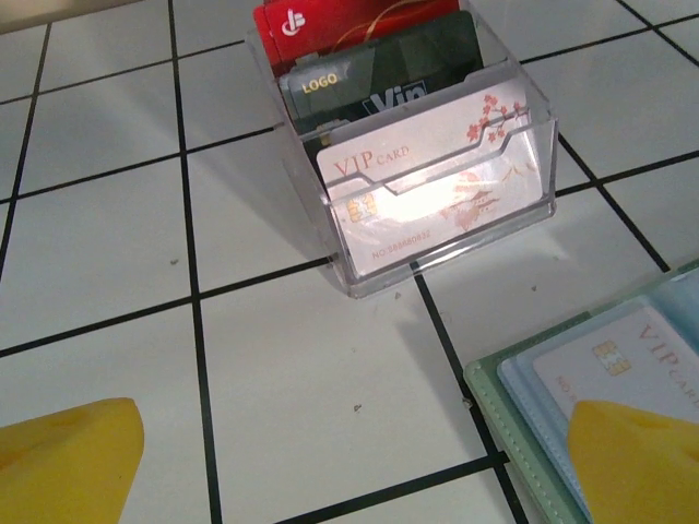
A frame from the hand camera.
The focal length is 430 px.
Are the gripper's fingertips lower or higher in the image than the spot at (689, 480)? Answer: Higher.
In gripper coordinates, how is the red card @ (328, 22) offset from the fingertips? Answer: 11 mm to the left, 84 mm up and 146 mm forward.
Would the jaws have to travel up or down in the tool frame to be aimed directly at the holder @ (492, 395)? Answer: Down.
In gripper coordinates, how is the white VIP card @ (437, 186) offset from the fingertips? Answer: 35 mm to the right, 22 mm up and 106 mm forward.
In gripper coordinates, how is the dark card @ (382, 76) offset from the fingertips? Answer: 13 mm to the right, 62 mm up and 134 mm forward.
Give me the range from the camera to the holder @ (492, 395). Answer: 153 mm.
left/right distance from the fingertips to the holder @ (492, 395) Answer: 50 mm to the right.
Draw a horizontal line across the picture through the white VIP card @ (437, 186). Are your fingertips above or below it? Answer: Below.
